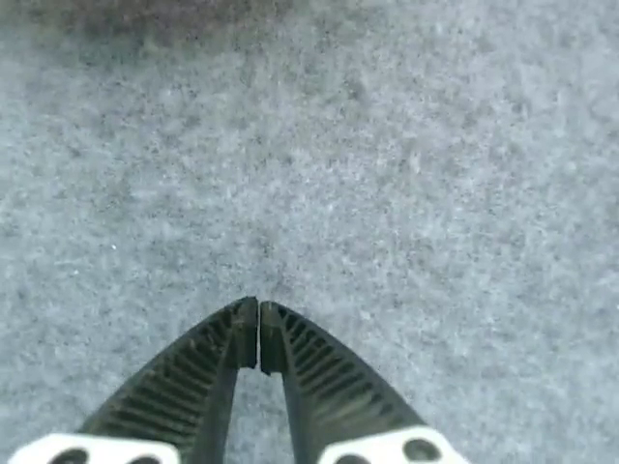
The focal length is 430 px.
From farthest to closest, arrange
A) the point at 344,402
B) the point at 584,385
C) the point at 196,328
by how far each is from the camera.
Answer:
the point at 584,385, the point at 196,328, the point at 344,402

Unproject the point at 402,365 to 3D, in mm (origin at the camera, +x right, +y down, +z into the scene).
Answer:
(26, 41, 134)

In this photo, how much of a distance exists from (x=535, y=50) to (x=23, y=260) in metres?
0.184

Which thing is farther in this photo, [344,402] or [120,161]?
[120,161]

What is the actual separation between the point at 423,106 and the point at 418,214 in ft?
0.119

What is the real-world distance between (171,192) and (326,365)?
0.267ft

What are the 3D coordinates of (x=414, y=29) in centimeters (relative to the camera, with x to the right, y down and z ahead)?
(3.3, -6.9, 14.9)

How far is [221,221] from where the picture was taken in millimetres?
143

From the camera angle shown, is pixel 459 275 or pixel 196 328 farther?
pixel 459 275

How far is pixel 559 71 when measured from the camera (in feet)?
0.475

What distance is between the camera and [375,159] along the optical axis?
0.471 feet

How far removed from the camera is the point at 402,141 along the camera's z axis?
144mm

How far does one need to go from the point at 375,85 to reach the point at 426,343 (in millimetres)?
86

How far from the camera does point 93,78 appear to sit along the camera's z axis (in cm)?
15.3

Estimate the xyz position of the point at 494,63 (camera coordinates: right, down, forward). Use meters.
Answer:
(0.059, -0.056, 0.146)

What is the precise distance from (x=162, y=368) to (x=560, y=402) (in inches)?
4.48

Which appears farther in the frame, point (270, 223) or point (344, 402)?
point (270, 223)

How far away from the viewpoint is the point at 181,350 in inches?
3.97

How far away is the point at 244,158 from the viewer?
0.146 m

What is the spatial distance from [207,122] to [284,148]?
0.092ft

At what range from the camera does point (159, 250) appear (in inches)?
5.61

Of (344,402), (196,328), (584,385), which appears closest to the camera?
(344,402)

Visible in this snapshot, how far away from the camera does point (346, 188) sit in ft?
0.468
